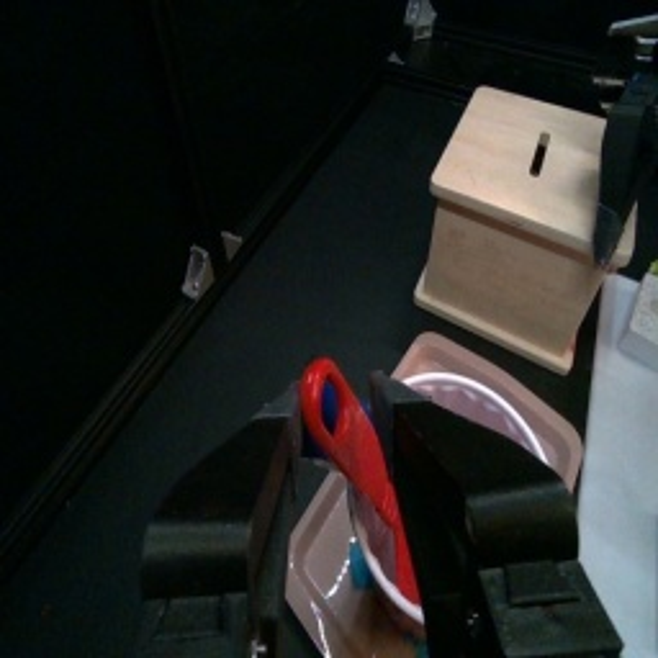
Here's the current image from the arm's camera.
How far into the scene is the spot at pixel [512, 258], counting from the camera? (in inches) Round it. 13 in
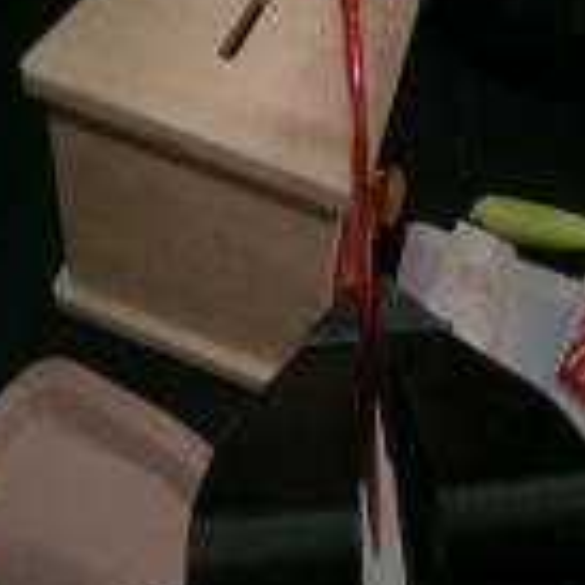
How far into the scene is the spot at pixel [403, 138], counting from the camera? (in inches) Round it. 18 in
